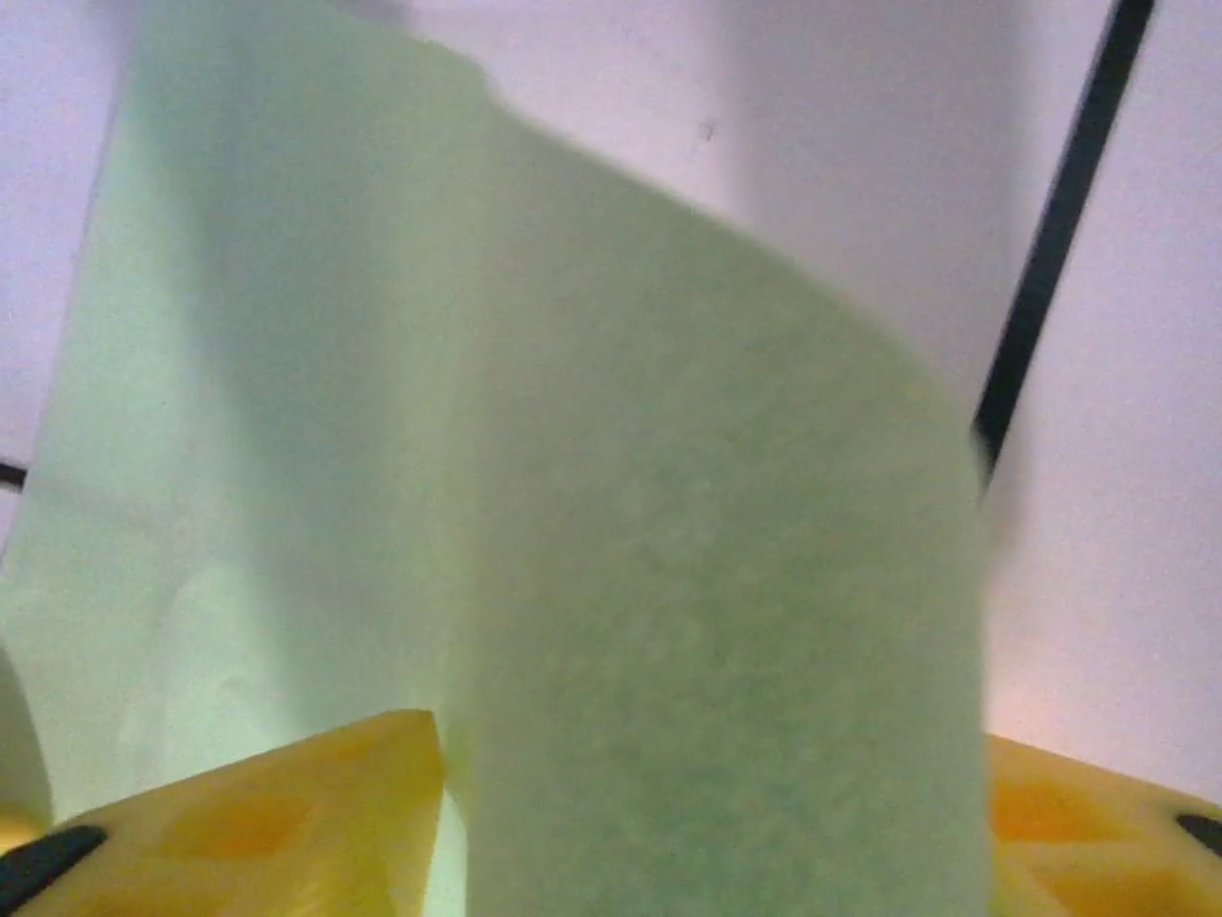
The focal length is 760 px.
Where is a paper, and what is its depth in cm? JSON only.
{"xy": [709, 631], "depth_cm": 7.0}
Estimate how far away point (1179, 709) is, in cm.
8.5
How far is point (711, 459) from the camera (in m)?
0.075
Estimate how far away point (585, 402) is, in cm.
8.4
